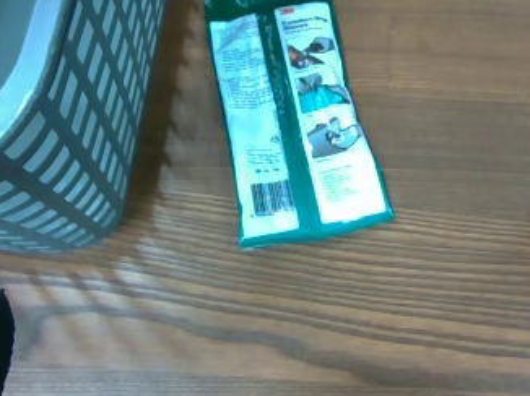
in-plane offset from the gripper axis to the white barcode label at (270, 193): Left by 1.4 inches, then down by 7.6 inches
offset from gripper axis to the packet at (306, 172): Left by 0.1 inches, then down by 7.1 inches
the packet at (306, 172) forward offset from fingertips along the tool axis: 13.5 inches
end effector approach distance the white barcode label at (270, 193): 12.8 inches
